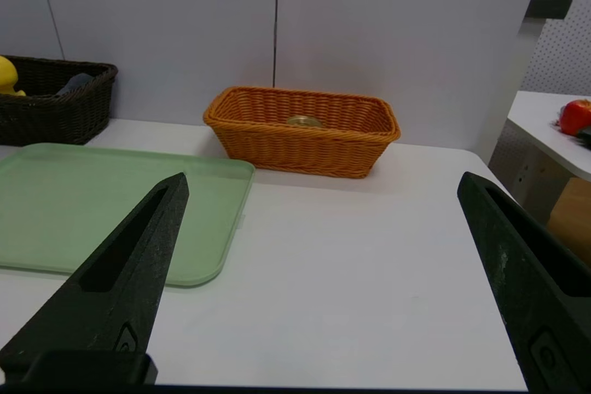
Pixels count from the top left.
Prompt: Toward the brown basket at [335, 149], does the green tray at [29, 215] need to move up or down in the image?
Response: up

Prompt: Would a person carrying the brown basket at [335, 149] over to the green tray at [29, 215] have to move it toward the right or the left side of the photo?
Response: left

